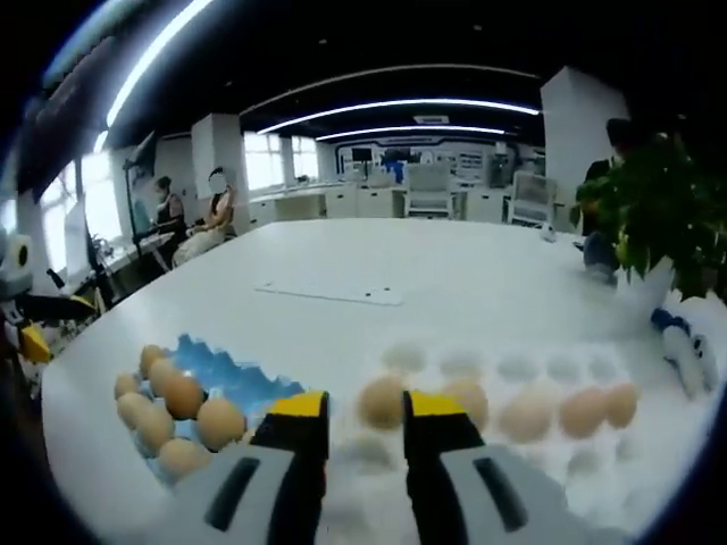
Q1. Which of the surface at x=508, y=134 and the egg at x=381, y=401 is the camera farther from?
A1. I'd go with the surface at x=508, y=134.

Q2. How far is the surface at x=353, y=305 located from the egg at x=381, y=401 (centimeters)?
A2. Straight line: 21.3 cm.

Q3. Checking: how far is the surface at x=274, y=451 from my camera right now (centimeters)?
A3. Around 5.3 cm.

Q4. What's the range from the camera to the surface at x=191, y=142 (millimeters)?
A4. The depth is 3307 mm.

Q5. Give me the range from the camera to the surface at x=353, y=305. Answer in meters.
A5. It's about 0.352 m away.

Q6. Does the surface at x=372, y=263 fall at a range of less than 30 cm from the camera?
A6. no

